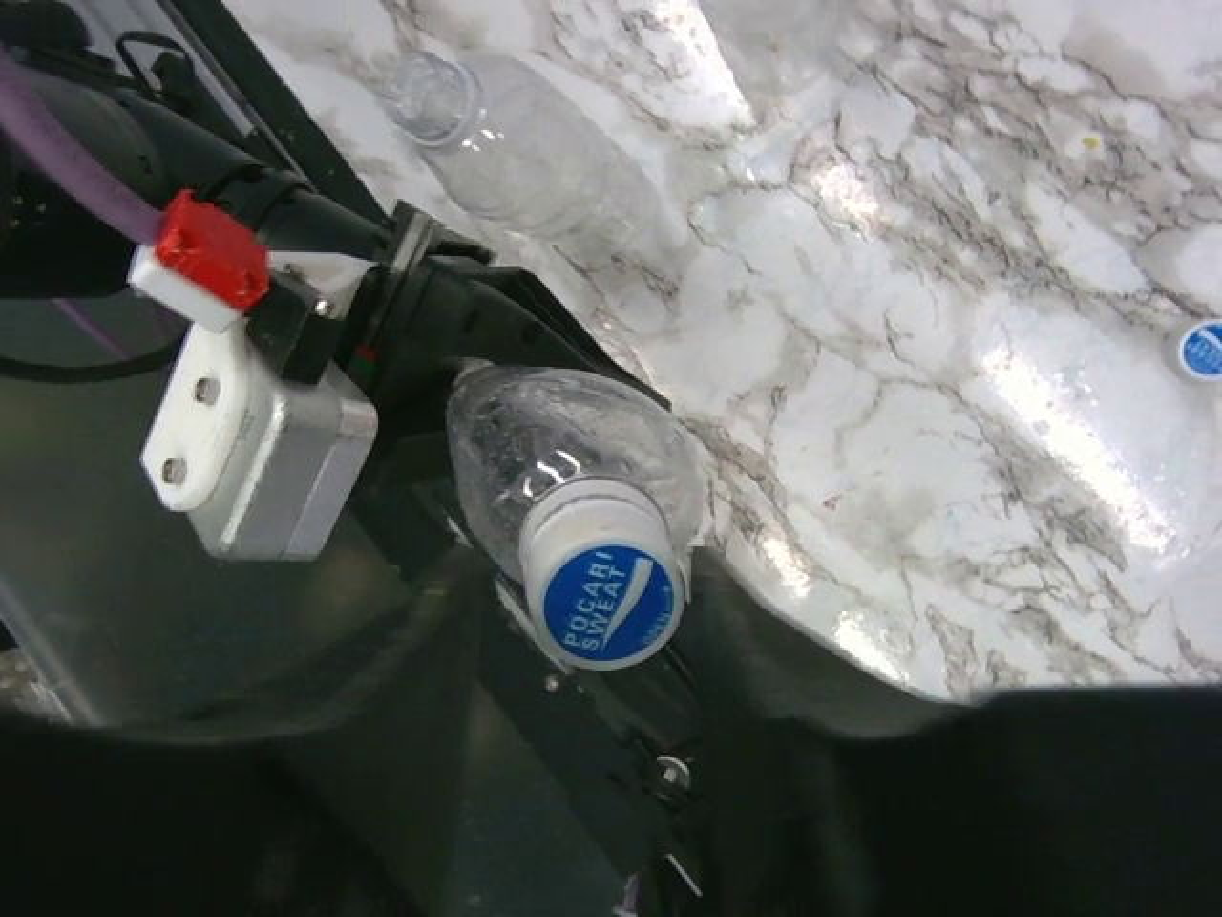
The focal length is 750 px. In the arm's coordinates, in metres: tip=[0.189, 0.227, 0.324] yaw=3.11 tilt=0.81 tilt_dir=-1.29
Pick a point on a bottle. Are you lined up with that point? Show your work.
Bottle: pixel (575, 472)
Going straight down, the gripper lands at: (585, 561)
Error right in the image: about -0.008 m
Error up in the image: about 0.016 m
Image right, in the arm's axes = (cos(yaw), sin(yaw)) = (cos(3.11), sin(3.11)) = (-1.000, 0.032)
Image up, in the arm's axes = (-sin(yaw), cos(yaw)) = (-0.032, -1.000)
Move = error right * image right + error up * image up = -0.008 * (-1.000, 0.032) + 0.016 * (-0.032, -1.000) = (0.007, -0.016) m
Target = tip + move = (0.189, 0.227) + (0.007, -0.016) = (0.196, 0.211) m
Length of the move = sqrt(0.007^2 + (-0.016)^2) = 0.017 m
Lined up (within 0.02 m)? 0.017 < 0.02, so yes
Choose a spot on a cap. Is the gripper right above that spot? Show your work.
Cap: pixel (600, 564)
Going straight down, the gripper lands at: (585, 561)
Error right in the image: about 0.007 m
Error up in the image: about 0.002 m
Image right, in the arm's axes = (cos(yaw), sin(yaw)) = (cos(3.11), sin(3.11)) = (-1.000, 0.032)
Image up, in the arm's axes = (-sin(yaw), cos(yaw)) = (-0.032, -1.000)
Move = error right * image right + error up * image up = 0.007 * (-1.000, 0.032) + 0.002 * (-0.032, -1.000) = (-0.007, -0.002) m
Target = tip + move = (0.189, 0.227) + (-0.007, -0.002) = (0.182, 0.225) m
Length of the move = sqrt((-0.007)^2 + (-0.002)^2) = 0.007 m
Lined up (within 0.02 m)? 0.007 < 0.02, so yes
